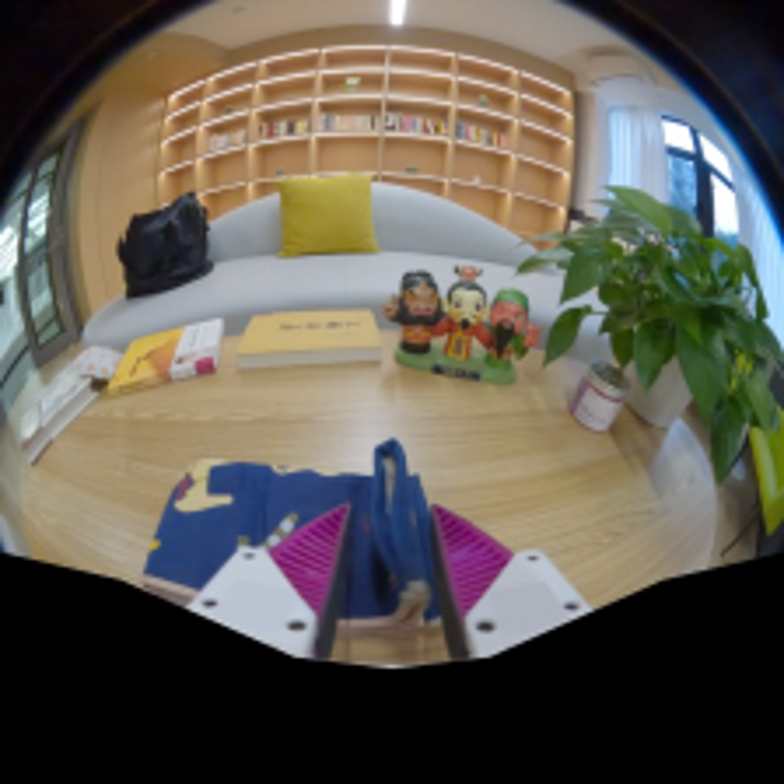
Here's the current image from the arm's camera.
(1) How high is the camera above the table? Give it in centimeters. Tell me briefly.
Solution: The camera is 23.2 cm above the table.
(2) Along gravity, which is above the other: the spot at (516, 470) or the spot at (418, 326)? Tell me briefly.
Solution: Of the spot at (516, 470) and the spot at (418, 326), the spot at (418, 326) is higher.
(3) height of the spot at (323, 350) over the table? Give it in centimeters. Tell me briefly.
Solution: Relative to the table, the height of the spot at (323, 350) is 2.1 cm.
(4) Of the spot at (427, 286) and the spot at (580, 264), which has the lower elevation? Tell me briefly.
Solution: Of the spot at (427, 286) and the spot at (580, 264), the spot at (427, 286) is lower.
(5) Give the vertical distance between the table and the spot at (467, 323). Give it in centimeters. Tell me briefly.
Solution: Relative to the table, the height of the spot at (467, 323) is 7.2 cm.
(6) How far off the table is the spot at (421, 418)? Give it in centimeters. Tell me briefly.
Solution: Measured up from the table, the spot at (421, 418) is at 0.0 cm.
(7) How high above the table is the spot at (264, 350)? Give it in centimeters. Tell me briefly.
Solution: Measured up from the table, the spot at (264, 350) is at 2.5 cm.
